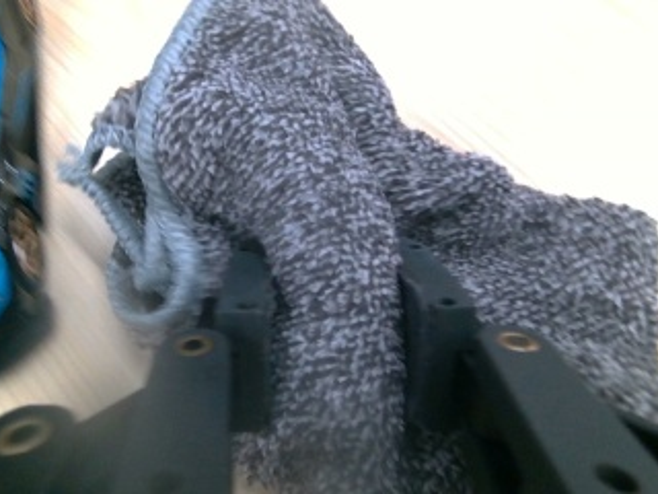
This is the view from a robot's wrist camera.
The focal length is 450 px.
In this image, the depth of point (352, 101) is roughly 11.1 centimeters.
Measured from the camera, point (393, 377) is 8.0 centimeters away.
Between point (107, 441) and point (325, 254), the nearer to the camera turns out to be point (107, 441).
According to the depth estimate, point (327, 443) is 7.5 centimeters from the camera.
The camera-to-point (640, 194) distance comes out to 15.8 centimeters.
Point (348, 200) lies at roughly 8.8 centimeters from the camera.
